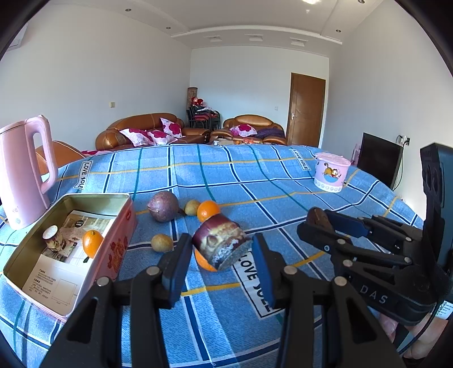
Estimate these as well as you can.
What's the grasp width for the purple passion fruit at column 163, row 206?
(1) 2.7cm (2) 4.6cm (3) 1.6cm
(2)
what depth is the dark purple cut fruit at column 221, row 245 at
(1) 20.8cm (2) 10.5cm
(2)
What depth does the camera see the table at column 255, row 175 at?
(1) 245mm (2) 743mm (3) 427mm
(3)
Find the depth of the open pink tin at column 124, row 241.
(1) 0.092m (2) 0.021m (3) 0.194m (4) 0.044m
(3)
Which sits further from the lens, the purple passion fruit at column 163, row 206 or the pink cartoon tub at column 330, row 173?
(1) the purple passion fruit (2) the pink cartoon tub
(2)
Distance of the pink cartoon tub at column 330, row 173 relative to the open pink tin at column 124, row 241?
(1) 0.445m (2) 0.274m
(1)
